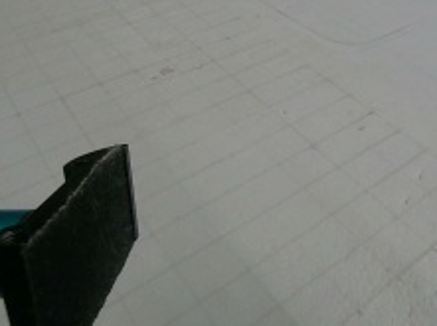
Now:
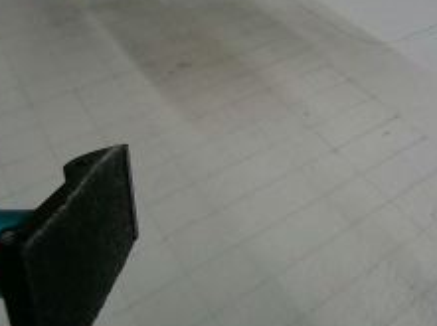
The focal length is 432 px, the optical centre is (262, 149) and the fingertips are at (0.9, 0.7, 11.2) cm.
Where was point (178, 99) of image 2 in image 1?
[161, 102]
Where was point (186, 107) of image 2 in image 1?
[170, 110]
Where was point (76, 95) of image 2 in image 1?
[62, 103]
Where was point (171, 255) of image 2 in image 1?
[158, 250]
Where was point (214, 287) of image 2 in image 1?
[200, 277]
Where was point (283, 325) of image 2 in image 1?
[266, 309]
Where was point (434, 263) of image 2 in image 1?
[408, 247]
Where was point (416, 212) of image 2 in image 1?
[391, 200]
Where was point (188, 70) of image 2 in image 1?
[171, 75]
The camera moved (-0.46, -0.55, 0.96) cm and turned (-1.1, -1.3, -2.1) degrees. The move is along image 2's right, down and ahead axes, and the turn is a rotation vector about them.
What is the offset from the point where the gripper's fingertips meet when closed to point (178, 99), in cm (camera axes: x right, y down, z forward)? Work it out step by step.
Same point in image 1: (161, 102)
Lens distortion: small
Without the rotation = (161, 102) rotated by (1.1, 1.3, 2.1) degrees = (173, 90)
Disparity in y = 90 - 99 = -9 px, too small to triangulate
Depth ≈ 24.2 cm
Right of the camera = (x - centre x) · depth / focal length = (178 - 262) · 24.2 / 432 = -4.7 cm
Down from the camera = (y - centre y) · depth / focal length = (99 - 149) · 24.2 / 432 = -2.8 cm
Offset = (right, down, depth) - fingertips = (-4.7, -2.8, 24.2) - (0.9, 0.7, 11.2) = (-5.6, -3.5, 13.0) cm
Between the fingers? no
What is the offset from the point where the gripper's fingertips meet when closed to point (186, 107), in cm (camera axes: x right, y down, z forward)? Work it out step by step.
Same point in image 1: (170, 110)
Lens distortion: small
Without the rotation = (170, 110) rotated by (1.1, 1.3, 2.1) degrees = (182, 99)
Disparity in y = 99 - 107 = -8 px, too small to triangulate
Depth ≈ 23.7 cm
Right of the camera = (x - centre x) · depth / focal length = (186 - 262) · 23.7 / 432 = -4.2 cm
Down from the camera = (y - centre y) · depth / focal length = (107 - 149) · 23.7 / 432 = -2.3 cm
Offset = (right, down, depth) - fingertips = (-4.2, -2.3, 23.7) - (0.9, 0.7, 11.2) = (-5.1, -3.0, 12.5) cm
Between the fingers? no
